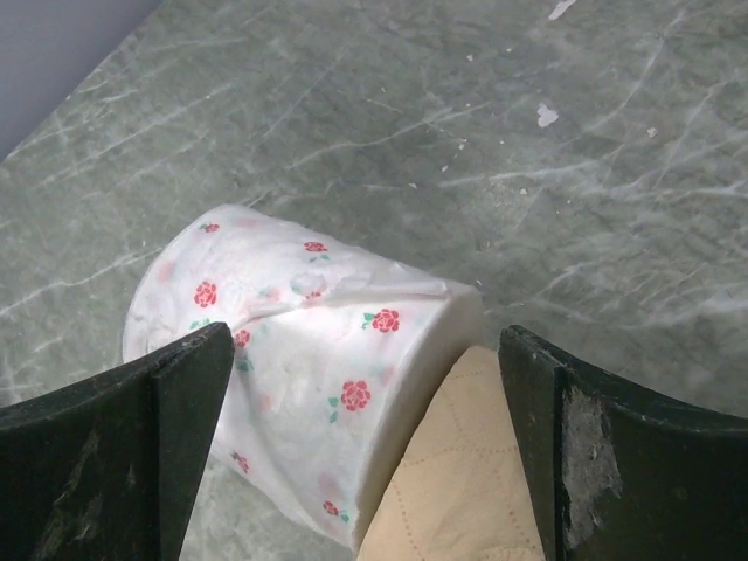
Between the white patterned paper towel roll located at 348,338 and the tan roll located at 456,503, which lies closer to the gripper fingers?
[A] the tan roll
[B] the white patterned paper towel roll
B
